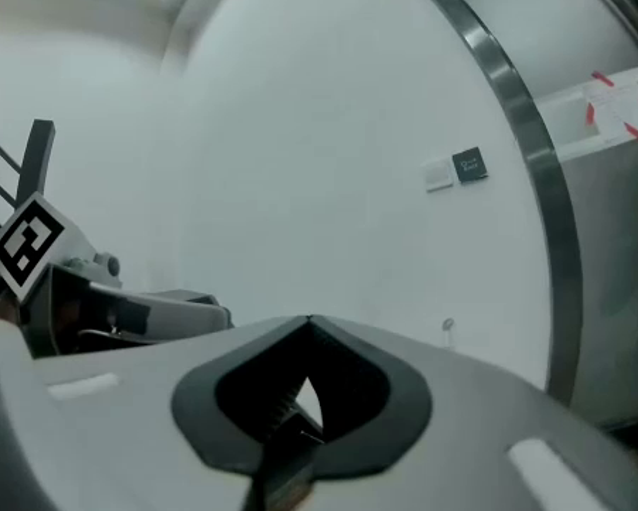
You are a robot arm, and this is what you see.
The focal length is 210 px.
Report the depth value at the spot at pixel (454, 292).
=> 61.6 centimetres
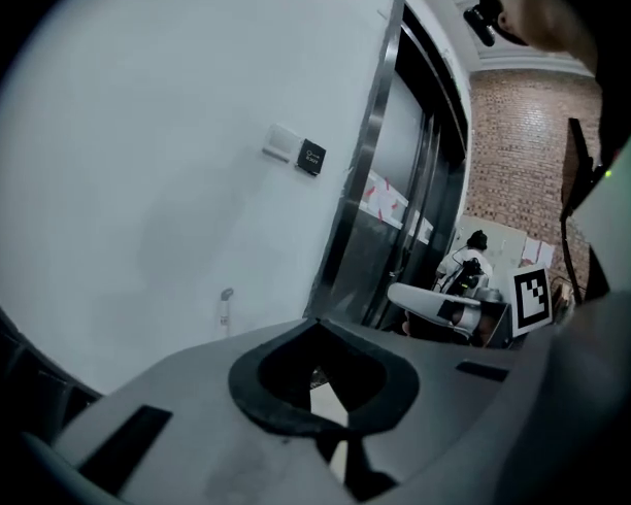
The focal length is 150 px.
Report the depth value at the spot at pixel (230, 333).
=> 47.8 centimetres
